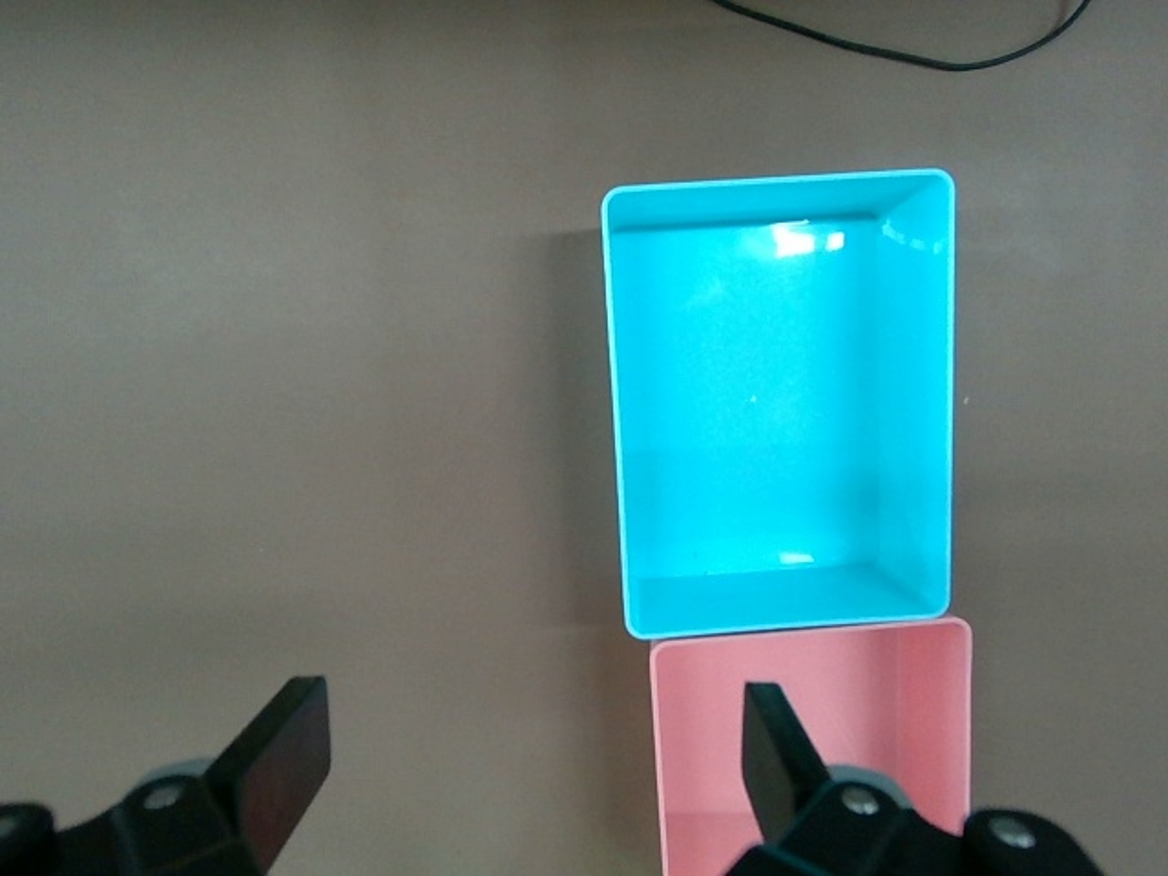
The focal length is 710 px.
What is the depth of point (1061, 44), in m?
0.563
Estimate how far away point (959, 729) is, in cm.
54.8
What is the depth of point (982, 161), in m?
0.573
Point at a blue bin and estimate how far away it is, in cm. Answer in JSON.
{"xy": [780, 309], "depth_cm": 58.3}
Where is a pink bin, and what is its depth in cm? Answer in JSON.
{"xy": [878, 694], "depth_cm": 62.5}
